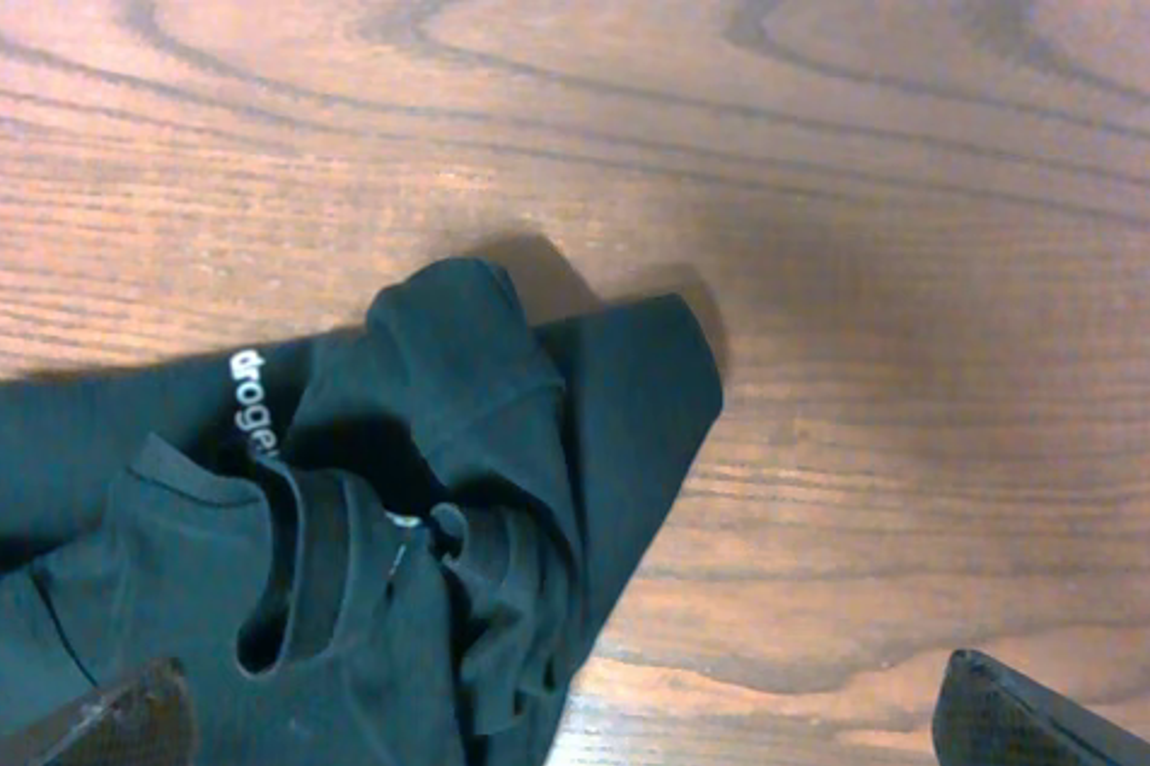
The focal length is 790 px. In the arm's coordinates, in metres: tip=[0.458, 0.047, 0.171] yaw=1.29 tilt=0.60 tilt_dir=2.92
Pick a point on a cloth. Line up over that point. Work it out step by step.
Cloth: pixel (341, 515)
Going straight down, the gripper lands at: (580, 622)
Error right in the picture ≈ -0.074 m
Error up in the picture ≈ 0.034 m
Picture right, in the arm's axes = (cos(yaw), sin(yaw)) = (cos(1.29), sin(1.29)) = (0.277, 0.961)
Picture up, in the arm's axes = (-sin(yaw), cos(yaw)) = (-0.961, 0.277)
Move = error right × picture right + error up × picture up = -0.074 × (0.277, 0.961) + 0.034 × (-0.961, 0.277) = (-0.053, -0.062) m
Goal = tip + move = (0.458, 0.047) + (-0.053, -0.062) = (0.405, -0.015) m
Distance to move = √((-0.053)² + (-0.062)²) = 0.082 m
Lined up before moving (within 0.02 m)? 0.082 ≥ 0.02, so no
